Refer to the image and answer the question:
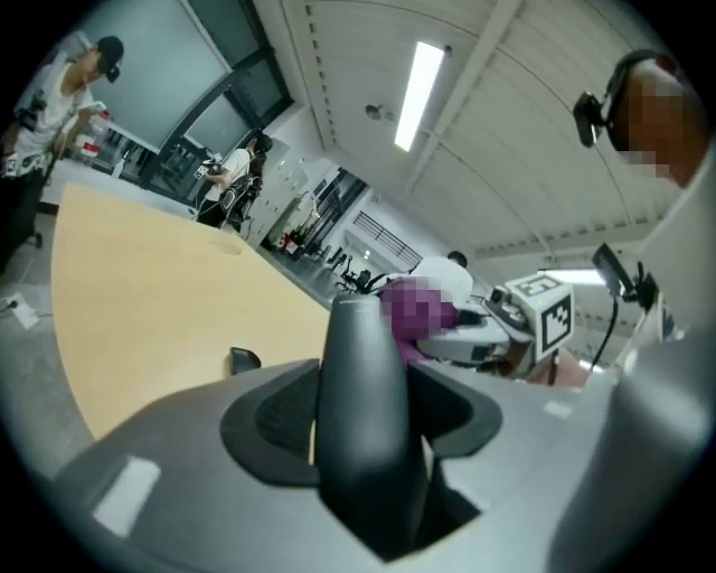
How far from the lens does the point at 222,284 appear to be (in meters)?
0.445

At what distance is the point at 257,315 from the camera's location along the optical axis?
467 millimetres

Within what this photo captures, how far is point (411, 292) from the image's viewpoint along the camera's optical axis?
0.569ft

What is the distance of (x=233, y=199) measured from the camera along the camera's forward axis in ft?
3.717

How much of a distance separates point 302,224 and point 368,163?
1932 mm

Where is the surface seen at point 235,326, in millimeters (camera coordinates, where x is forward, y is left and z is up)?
(354, 307, -111)

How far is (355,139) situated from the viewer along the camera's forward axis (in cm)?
237.8

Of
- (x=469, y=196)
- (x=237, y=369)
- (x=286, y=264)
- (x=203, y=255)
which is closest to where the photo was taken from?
(x=237, y=369)

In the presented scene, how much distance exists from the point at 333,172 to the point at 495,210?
3.685m

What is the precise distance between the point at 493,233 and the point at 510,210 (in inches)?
23.78

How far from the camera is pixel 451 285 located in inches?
41.55

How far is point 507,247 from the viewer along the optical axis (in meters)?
2.142

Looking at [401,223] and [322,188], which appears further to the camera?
[401,223]

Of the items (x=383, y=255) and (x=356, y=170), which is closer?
(x=356, y=170)

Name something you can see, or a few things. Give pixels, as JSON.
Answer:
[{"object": "dark grey plastic telephone handset", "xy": [361, 414]}]

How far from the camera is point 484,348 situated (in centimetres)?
15.5

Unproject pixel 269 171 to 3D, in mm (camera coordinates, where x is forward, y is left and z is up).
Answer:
(1751, 1146, 1368)

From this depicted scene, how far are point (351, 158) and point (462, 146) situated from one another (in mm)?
2214
